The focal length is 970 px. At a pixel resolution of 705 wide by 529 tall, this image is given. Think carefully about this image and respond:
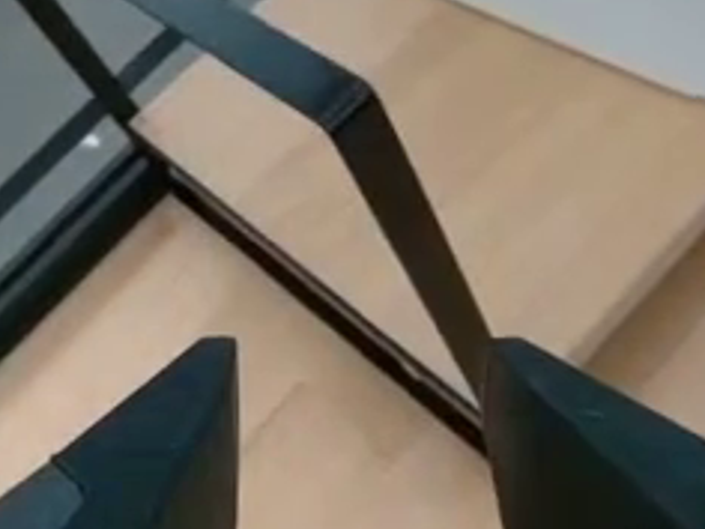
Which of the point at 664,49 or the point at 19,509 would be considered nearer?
the point at 19,509

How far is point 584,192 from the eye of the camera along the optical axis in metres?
0.31

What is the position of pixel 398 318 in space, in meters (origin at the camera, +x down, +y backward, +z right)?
(0.017, -0.308, 0.014)

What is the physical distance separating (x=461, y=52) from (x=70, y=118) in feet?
6.43

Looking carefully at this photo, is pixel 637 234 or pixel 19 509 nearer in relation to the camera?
pixel 19 509

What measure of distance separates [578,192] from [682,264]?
5.2 cm

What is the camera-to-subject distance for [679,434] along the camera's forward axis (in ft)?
0.27

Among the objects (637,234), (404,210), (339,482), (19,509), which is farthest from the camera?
(339,482)

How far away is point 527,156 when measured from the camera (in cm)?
32.4

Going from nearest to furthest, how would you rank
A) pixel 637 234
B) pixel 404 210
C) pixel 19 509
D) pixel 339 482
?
pixel 19 509, pixel 404 210, pixel 637 234, pixel 339 482

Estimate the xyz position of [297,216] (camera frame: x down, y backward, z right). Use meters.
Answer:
(-0.017, -0.345, -0.020)

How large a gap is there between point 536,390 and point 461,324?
5.42 inches

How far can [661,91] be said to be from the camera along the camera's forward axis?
32.1 centimetres

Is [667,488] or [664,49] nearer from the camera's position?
[667,488]

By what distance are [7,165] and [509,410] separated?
222.8cm

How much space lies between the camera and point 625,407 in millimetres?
85

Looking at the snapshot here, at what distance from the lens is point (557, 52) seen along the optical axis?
344 millimetres

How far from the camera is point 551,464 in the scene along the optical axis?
0.09 meters

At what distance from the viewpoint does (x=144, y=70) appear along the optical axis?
2.17 metres

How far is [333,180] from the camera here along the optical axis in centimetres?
34.6

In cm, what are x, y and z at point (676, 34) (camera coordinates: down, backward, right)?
(-6.9, -29.3, 9.6)

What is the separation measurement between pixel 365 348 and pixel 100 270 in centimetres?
13.6

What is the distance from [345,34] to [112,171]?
0.12 m
